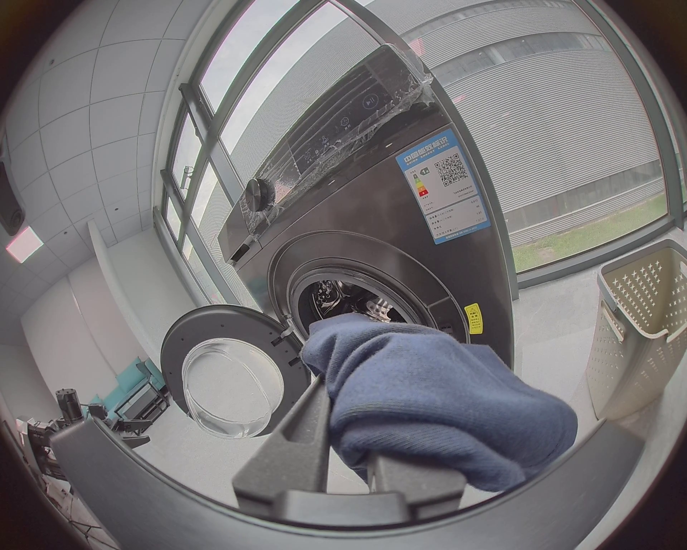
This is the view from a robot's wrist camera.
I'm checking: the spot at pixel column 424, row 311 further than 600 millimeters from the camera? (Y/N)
N.
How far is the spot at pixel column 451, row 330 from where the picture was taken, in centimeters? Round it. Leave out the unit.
26
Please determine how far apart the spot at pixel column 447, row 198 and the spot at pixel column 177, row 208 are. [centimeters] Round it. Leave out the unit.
345
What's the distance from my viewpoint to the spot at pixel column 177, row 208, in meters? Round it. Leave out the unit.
2.16
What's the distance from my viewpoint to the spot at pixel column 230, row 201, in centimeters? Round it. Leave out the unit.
135
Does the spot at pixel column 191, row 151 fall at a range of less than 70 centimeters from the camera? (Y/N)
N.
